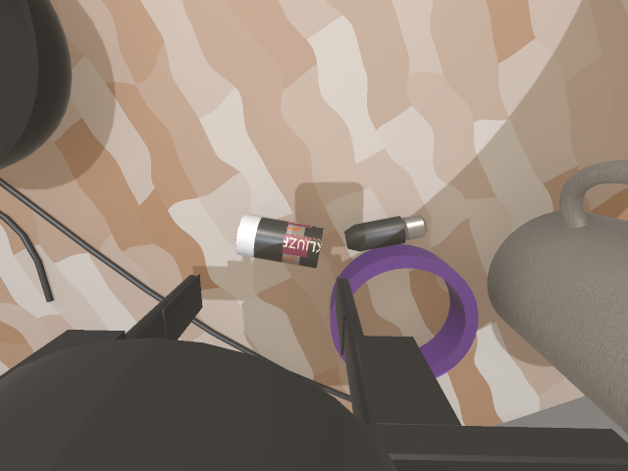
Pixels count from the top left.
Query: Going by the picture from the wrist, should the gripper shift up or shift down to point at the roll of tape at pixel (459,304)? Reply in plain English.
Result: Should be down.
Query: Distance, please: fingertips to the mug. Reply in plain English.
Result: Around 5.4 inches, I'd say.
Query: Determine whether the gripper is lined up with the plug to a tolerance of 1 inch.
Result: no
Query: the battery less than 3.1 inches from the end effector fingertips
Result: yes
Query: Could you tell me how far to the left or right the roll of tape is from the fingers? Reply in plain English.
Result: Maybe 4.4 inches to the right.
